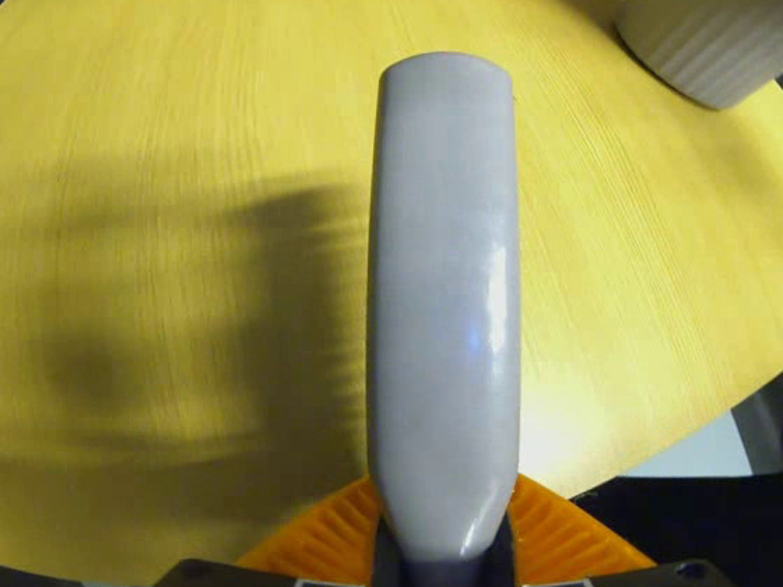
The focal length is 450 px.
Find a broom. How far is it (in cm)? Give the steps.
Position in the image: (443, 291)
Endpoints: (369, 408), (519, 408)
Apparent span = 519 - 369 = 150 px
True span ≈ 3.4 cm
Distance from the camera = focal length * true span / apparent span = 450 * 3.4 / 150 = 10.2 cm
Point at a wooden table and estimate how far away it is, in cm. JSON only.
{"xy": [140, 220], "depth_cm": 17.5}
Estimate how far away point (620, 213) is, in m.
0.26
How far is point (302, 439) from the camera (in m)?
0.17
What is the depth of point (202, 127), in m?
0.20
